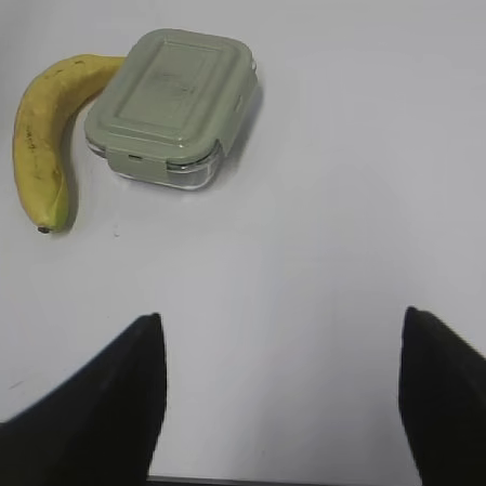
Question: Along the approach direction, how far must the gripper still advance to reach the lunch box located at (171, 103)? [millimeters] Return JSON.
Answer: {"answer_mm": 314}

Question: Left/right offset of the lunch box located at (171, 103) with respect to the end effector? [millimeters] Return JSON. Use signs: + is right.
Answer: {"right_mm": -78}

